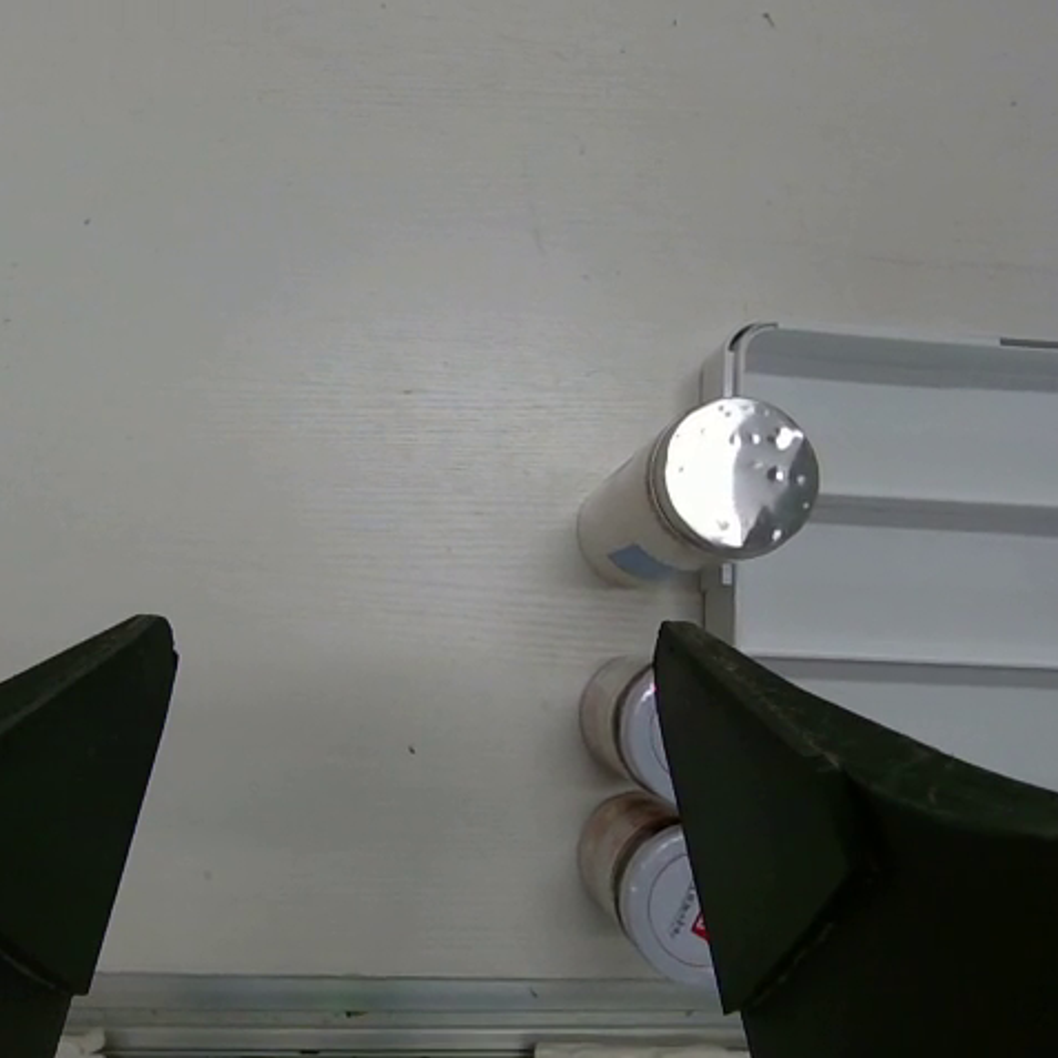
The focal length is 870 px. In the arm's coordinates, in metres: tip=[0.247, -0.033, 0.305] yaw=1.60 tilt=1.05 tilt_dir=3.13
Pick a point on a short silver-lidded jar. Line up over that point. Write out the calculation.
Short silver-lidded jar: pixel (719, 489)
Where the gripper would land: (385, 669)
Offset right in the image ≈ 0.115 m
Offset up in the image ≈ 0.061 m
Image right, in the arm's axes = (cos(yaw), sin(yaw)) = (cos(1.60), sin(1.60)) = (-0.029, 1.000)
Image up, in the arm's axes = (-sin(yaw), cos(yaw)) = (-1.000, -0.029)
Move = offset right × image right + offset up × image up = 0.115 × (-0.029, 1.000) + 0.061 × (-1.000, -0.029) = (-0.064, 0.113) m
Goal = tip + move = (0.247, -0.033) + (-0.064, 0.113) = (0.183, 0.080) m
Distance to move = √((-0.064)² + 0.113²) = 0.130 m
Lined up before moving (within 0.02 m)? 0.130 ≥ 0.02, so no
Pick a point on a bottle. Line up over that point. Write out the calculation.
Bottle: pixel (622, 733)
Where the gripper would land: (385, 669)
Offset right in the image ≈ 0.096 m
Offset up in the image ≈ -0.027 m
Image right, in the arm's axes = (cos(yaw), sin(yaw)) = (cos(1.60), sin(1.60)) = (-0.029, 1.000)
Image up, in the arm's axes = (-sin(yaw), cos(yaw)) = (-1.000, -0.029)
Move = offset right × image right + offset up × image up = 0.096 × (-0.029, 1.000) + (-0.027) × (-1.000, -0.029) = (0.024, 0.097) m
Goal = tip + move = (0.247, -0.033) + (0.024, 0.097) = (0.271, 0.064) m
Distance to move = √(0.024² + 0.097²) = 0.100 m
Lined up before moving (within 0.02 m)? 0.100 ≥ 0.02, so no
